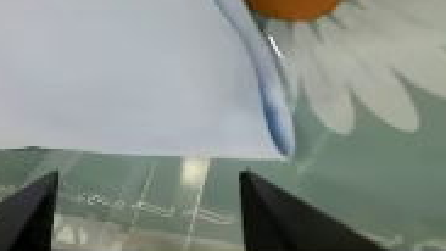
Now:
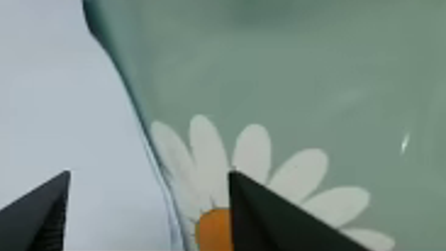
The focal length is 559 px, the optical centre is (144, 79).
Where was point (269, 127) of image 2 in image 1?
out of view
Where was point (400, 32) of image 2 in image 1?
out of view
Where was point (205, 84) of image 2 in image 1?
out of view
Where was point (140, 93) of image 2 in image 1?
out of view
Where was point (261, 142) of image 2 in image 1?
out of view
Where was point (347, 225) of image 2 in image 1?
out of view
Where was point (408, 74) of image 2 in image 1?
out of view
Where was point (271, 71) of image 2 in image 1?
out of view
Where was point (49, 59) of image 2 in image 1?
out of view
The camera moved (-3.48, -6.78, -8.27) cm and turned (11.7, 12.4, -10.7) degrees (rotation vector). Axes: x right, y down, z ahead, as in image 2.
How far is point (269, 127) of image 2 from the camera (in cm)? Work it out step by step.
Match in image 1: out of view, so can't triangulate
Depth ≈ 20.7 cm
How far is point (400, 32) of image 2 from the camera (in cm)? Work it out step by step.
Match in image 1: out of view, so can't triangulate
Depth ≈ 17.5 cm
